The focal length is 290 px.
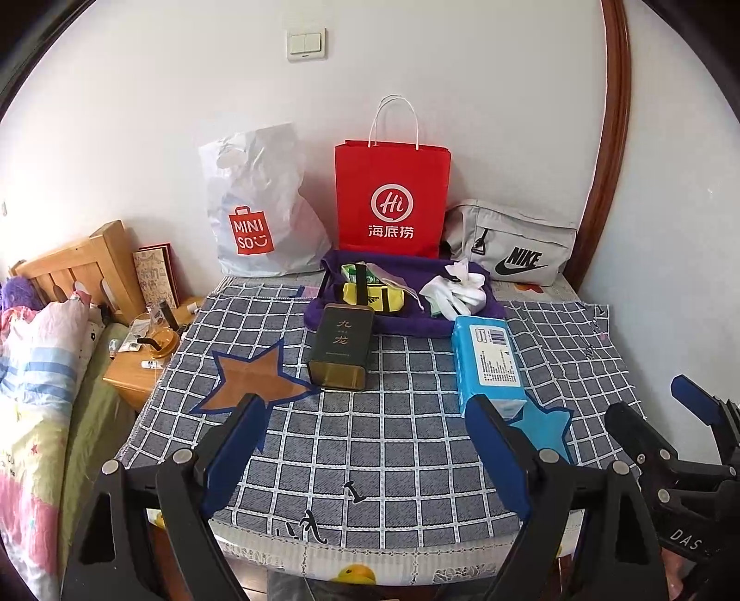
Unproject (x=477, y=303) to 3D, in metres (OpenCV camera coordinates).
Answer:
(0.196, -0.030, 0.470)

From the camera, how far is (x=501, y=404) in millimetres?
340

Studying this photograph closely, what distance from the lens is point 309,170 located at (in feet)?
1.972

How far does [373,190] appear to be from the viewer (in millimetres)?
527

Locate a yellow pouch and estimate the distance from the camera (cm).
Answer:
(374, 296), 51.3 cm

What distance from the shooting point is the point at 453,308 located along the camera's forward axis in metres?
0.489

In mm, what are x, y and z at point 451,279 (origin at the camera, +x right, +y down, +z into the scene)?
(162, -80, 518)

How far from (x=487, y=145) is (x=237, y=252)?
63.0 centimetres

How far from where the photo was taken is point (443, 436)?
0.349 m

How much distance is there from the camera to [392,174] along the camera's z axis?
50.2 cm

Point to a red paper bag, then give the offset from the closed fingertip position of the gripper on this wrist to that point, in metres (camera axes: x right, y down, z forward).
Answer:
[392,199], offset (0.055, -0.282, 0.406)

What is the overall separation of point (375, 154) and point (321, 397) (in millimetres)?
444

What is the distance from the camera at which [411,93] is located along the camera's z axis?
1.553ft

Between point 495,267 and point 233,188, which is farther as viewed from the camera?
point 495,267

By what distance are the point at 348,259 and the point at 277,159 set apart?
27.2 cm

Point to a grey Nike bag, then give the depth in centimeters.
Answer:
(514, 244), 56.5 centimeters

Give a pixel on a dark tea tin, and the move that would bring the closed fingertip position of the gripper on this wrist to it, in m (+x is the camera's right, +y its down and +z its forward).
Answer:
[341,346], offset (-0.033, -0.001, 0.254)

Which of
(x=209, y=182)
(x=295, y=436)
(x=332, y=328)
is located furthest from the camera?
(x=209, y=182)

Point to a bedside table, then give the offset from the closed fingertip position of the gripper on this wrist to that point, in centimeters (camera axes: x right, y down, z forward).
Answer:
(138, 355), offset (-65.4, 6.5, 49.4)

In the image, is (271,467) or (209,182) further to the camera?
(209,182)

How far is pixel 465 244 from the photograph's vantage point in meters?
0.609

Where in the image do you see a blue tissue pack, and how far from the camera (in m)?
(490,366), 0.367 m

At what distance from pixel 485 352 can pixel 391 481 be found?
22.2 centimetres
